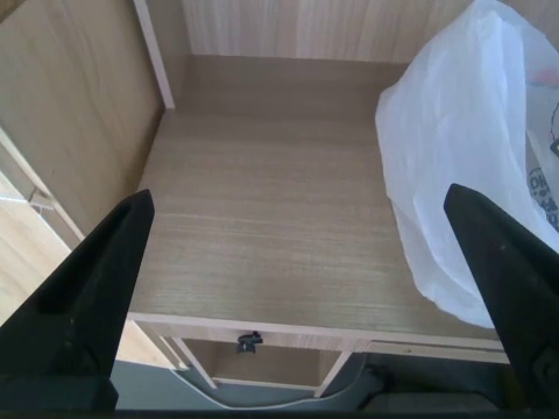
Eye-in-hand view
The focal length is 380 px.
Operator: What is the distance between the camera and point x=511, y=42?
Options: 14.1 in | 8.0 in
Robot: 14.1 in
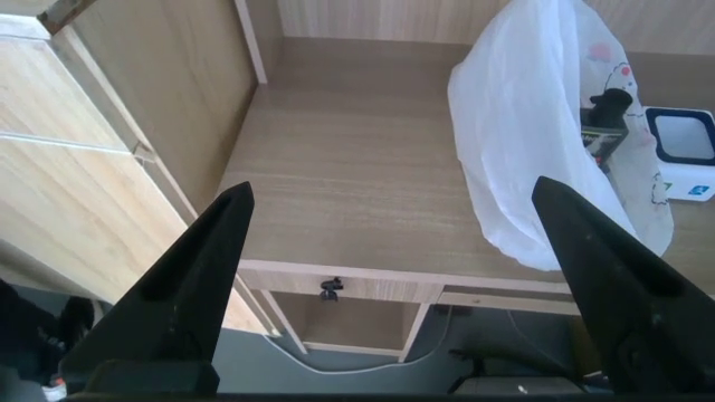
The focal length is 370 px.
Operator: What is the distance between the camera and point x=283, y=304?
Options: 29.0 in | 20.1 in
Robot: 29.0 in
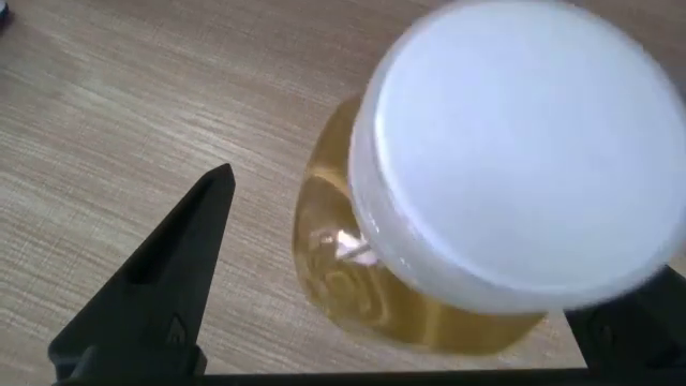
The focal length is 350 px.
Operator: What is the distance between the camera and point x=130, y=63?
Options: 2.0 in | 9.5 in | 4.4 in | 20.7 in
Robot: 9.5 in
